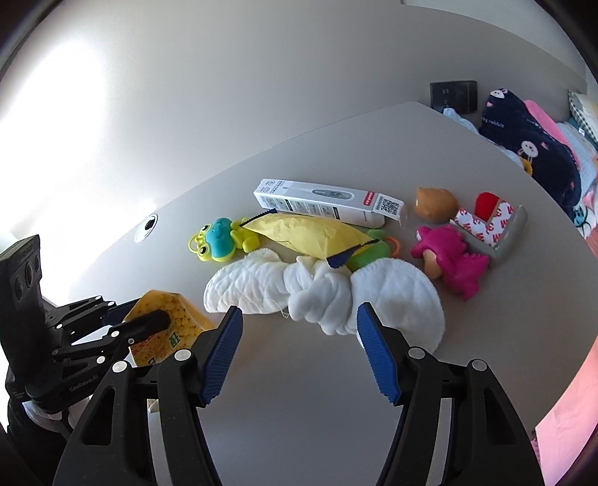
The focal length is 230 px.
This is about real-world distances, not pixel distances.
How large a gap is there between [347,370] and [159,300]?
155 mm

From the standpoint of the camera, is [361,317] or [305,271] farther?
[305,271]

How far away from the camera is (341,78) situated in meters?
0.301

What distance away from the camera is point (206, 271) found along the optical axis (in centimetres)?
24.9

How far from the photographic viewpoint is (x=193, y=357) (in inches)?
2.84

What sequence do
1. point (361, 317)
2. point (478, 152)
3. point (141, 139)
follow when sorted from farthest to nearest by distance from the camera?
point (141, 139), point (478, 152), point (361, 317)

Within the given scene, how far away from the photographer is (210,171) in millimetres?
366

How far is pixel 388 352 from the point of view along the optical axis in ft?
0.250

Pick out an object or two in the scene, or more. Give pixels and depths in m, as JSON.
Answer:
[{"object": "white thermometer box", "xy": [325, 202], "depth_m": 0.217}, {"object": "knotted white cloth", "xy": [321, 295], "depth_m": 0.141}, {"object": "yellow pouch", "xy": [306, 233], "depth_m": 0.165}, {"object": "pink toy", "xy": [448, 254], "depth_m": 0.142}]

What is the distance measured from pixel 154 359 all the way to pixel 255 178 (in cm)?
27.2

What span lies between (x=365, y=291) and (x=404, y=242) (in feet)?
0.289

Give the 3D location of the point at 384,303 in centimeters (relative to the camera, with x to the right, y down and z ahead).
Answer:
(5.2, 3.2, 13.1)

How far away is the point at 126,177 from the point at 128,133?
0.085 metres

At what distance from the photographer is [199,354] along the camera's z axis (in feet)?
0.251

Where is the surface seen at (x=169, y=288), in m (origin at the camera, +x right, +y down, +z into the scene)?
(-0.164, 0.046, 0.255)

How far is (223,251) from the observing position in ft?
0.759

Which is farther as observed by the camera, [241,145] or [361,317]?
[241,145]

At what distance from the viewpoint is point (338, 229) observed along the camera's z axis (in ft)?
0.501
